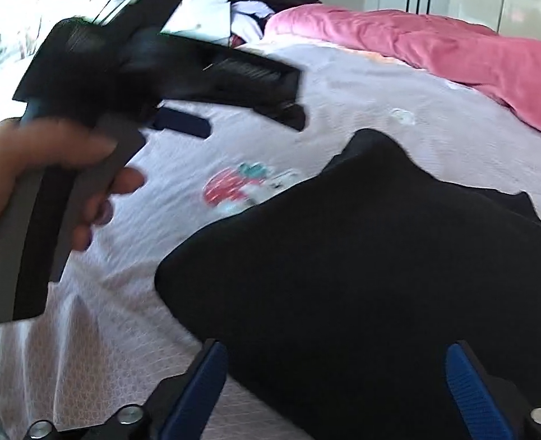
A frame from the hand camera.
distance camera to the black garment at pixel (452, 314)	5.9in.
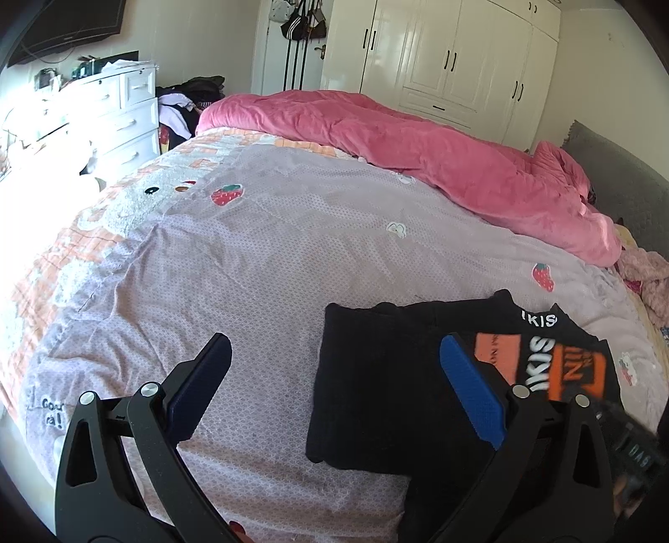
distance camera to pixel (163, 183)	16.0in.
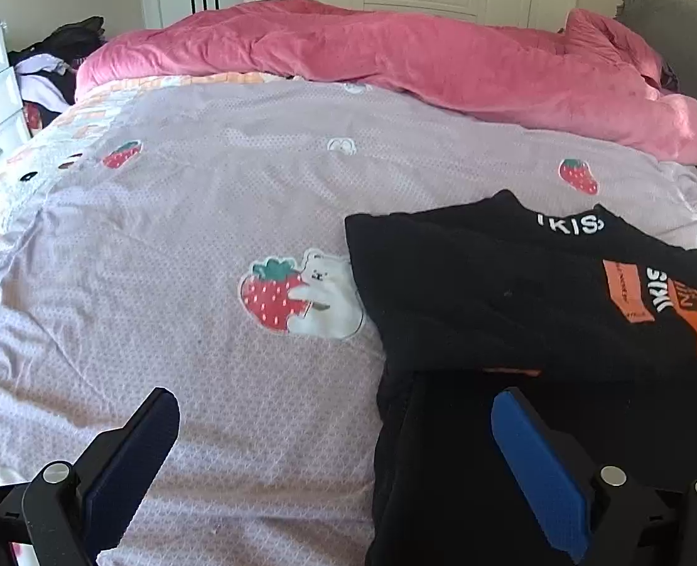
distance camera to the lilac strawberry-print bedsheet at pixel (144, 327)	9.4in.
